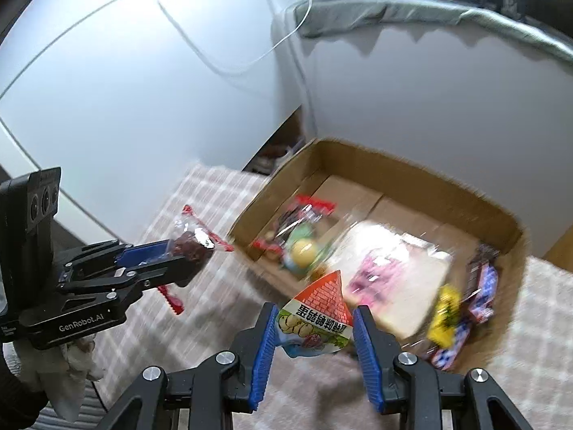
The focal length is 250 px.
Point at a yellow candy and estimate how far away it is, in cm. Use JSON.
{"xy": [303, 253], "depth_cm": 24.0}
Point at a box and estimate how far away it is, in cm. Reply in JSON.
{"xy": [400, 193], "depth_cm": 26.6}
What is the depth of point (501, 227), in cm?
19.6
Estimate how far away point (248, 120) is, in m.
0.543
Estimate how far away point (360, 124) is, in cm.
66.9
